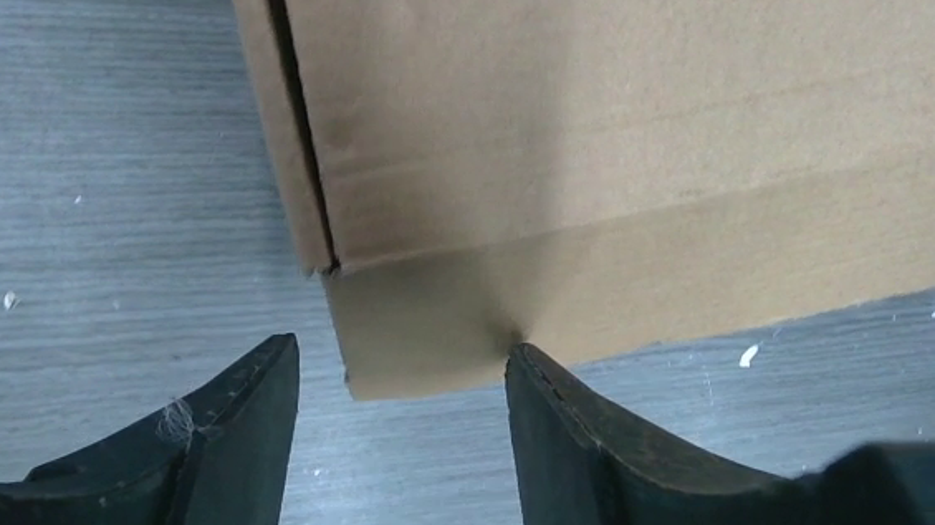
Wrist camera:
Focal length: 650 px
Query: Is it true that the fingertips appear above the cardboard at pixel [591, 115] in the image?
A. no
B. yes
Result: A
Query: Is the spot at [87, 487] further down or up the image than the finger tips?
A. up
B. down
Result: B
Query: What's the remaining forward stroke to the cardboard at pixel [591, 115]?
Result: 10 mm
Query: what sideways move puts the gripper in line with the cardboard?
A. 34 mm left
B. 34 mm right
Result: B
